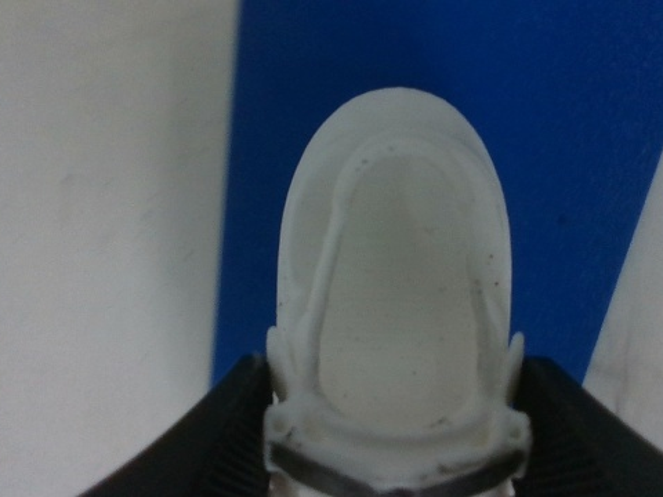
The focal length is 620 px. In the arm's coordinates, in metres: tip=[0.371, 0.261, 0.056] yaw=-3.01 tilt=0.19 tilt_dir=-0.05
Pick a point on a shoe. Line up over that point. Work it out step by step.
Shoe: pixel (380, 209)
Spot straight below the gripper: (384, 420)
Offset right in the picture ≈ -0.003 m
Offset up in the picture ≈ 0.038 m
Picture right, in the arm's axes = (cos(yaw), sin(yaw)) = (cos(-3.01), sin(-3.01)) = (-0.991, -0.131)
Picture up, in the arm's axes = (-sin(yaw), cos(yaw)) = (0.131, -0.991)
Move = offset right × picture right + offset up × picture up = -0.003 × (-0.991, -0.131) + 0.038 × (0.131, -0.991) = (0.008, -0.037) m
Goal = tip + move = (0.371, 0.261) + (0.008, -0.037) = (0.379, 0.224) m
Distance to move = √(0.008² + (-0.037)²) = 0.038 m
Already lined up (within 0.02 m)? 0.038 ≥ 0.02, so no
